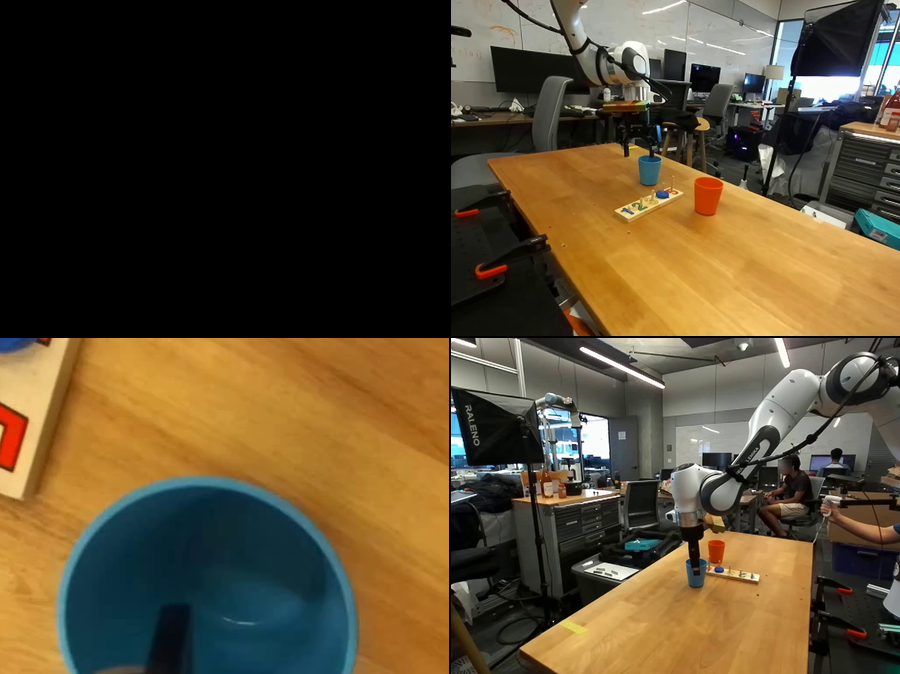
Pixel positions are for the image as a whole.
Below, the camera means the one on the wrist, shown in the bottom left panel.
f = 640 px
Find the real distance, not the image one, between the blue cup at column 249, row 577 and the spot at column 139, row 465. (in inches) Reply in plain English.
2.3 inches
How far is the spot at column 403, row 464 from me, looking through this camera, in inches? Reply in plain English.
About 8.9 inches from the camera.
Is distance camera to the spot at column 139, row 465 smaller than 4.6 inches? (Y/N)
N
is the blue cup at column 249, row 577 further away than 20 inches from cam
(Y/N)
N
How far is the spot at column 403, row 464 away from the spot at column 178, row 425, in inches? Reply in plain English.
It comes to 3.2 inches.
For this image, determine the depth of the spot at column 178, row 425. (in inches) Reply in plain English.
That's 9.4 inches.
